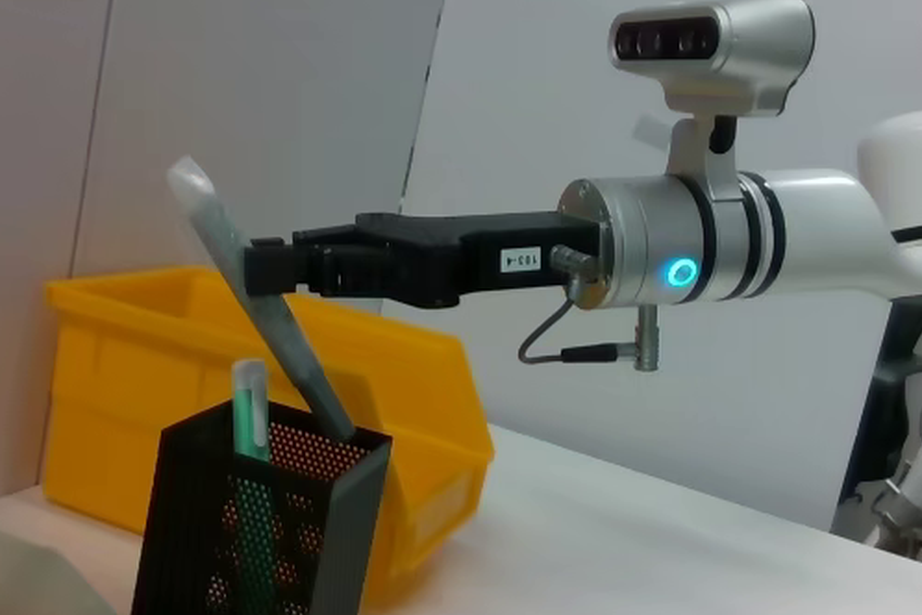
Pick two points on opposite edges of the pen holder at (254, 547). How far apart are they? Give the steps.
Actual size ≈ 9.5 cm
Edge pixels: (142, 546), (362, 590)
Size in the image = √((362 - 142)² + (590 - 546)²) = 224 px
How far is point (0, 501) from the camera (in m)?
0.605
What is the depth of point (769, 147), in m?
0.885
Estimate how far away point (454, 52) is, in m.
0.957
